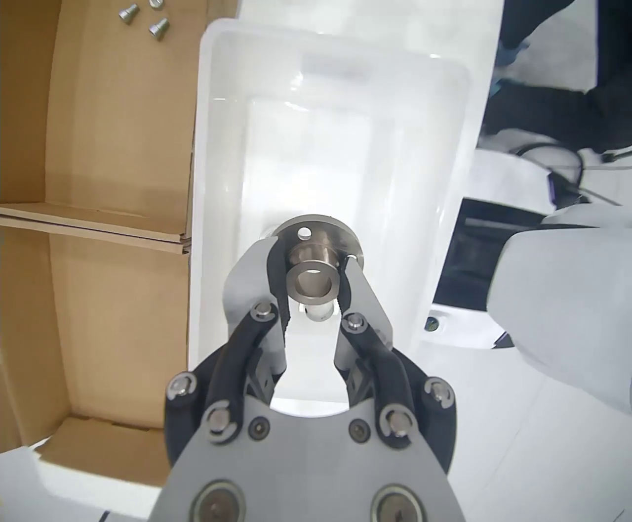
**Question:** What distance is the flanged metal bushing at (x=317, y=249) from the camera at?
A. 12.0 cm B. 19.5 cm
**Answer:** A

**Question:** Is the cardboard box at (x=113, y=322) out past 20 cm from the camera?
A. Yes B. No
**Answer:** A

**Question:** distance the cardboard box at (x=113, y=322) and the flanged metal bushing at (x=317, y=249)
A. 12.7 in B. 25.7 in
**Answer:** A

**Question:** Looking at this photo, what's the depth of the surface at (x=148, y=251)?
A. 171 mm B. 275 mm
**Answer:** B

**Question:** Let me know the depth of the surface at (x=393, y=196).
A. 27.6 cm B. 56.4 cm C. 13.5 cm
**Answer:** A

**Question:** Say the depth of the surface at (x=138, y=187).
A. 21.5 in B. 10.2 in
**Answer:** B

